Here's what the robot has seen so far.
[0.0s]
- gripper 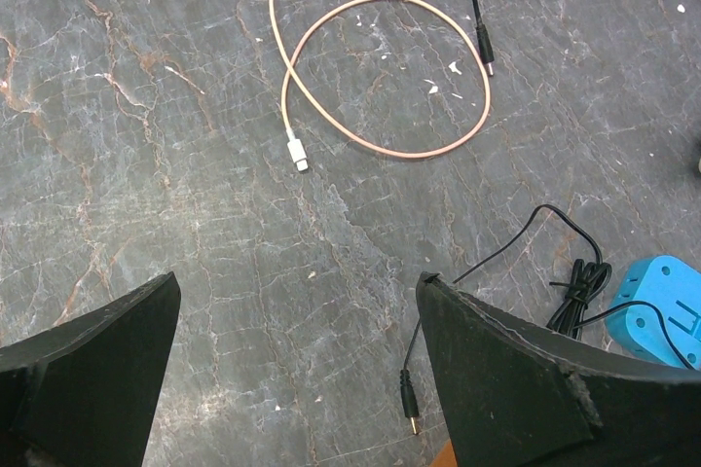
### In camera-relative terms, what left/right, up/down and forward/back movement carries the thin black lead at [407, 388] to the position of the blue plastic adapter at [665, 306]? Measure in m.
Right 0.163 metres / up 0.045 metres / forward 0.012 metres

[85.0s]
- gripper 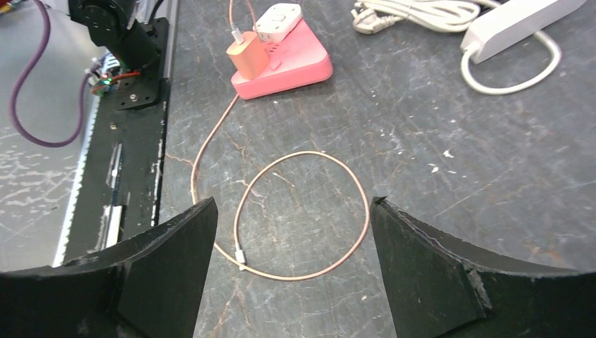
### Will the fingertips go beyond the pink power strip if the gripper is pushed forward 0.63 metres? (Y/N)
Y

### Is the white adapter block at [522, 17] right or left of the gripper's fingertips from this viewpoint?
Right

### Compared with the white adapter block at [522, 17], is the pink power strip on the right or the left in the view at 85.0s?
Left

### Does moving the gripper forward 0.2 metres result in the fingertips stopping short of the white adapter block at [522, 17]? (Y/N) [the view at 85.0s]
Y

